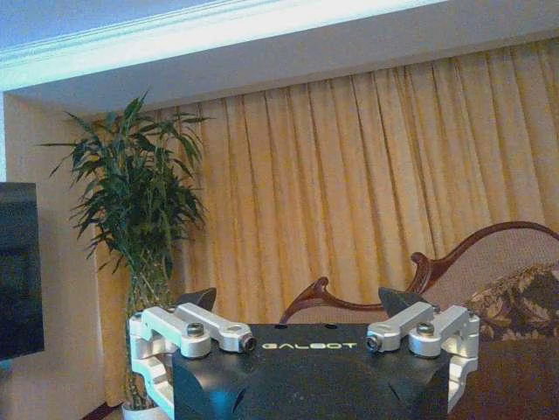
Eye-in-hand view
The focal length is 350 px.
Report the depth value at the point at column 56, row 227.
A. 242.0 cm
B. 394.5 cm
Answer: A
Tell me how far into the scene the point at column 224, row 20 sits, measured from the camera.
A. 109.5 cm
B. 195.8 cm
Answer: B
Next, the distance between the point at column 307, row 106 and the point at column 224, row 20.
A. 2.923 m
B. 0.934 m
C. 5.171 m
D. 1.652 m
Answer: B
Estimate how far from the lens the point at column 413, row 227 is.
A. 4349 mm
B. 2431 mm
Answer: B
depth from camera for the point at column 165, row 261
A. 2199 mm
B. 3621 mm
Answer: A
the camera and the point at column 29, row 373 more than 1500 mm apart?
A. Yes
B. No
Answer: A
